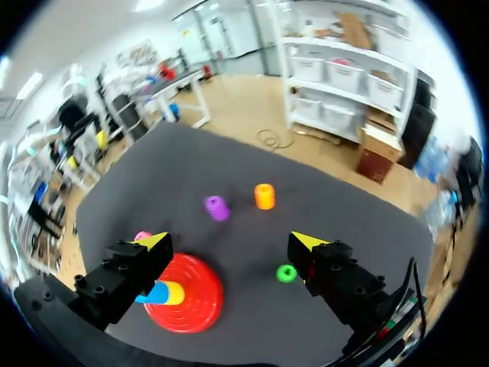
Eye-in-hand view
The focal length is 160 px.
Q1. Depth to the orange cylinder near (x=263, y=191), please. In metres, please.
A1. 0.32

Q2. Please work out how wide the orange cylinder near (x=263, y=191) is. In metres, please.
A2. 0.04

